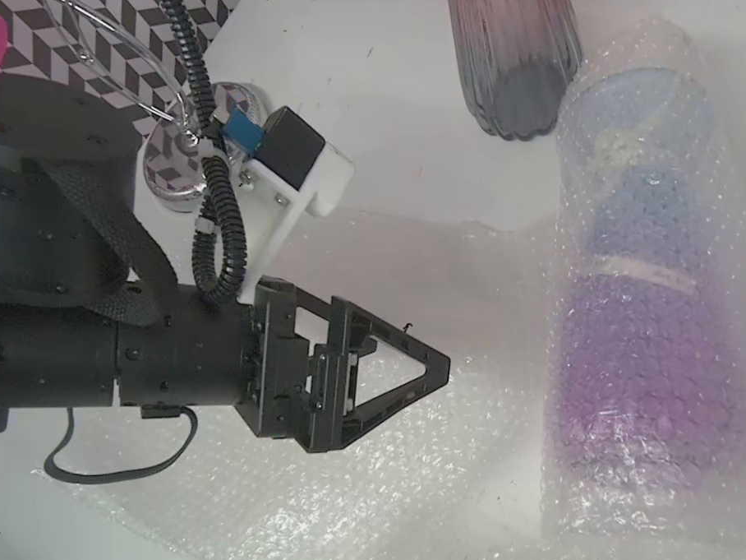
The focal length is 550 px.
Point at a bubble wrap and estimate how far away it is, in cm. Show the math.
Location: (658, 237)
Opposite edges: (648, 530), (668, 23)
Span in pixels = √((668 − 648)² + (530 − 23)²) = 507 px
Actual span ≈ 28.3 cm
Depth = focal length × actual span / span in pixels = 550 × 28.3 / 507 = 30.7 cm
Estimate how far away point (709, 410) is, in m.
0.266
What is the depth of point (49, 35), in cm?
56.6
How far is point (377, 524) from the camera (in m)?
0.370
